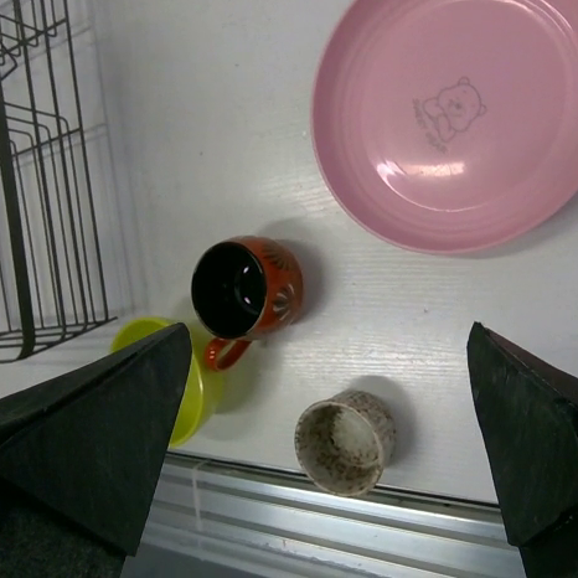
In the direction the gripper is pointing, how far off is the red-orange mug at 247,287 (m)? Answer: I'd say 0.174 m.
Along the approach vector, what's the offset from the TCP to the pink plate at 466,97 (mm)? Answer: Roughly 223 mm ahead of the tips.
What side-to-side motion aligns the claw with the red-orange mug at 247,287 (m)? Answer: 0.077 m left or so.
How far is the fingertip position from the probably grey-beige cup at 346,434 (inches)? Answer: Around 10.2 in, I'd say.
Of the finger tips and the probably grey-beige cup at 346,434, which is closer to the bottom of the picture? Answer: The probably grey-beige cup at 346,434 is closer to the bottom edge than the finger tips.
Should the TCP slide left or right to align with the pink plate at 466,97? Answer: Right, no doubt.
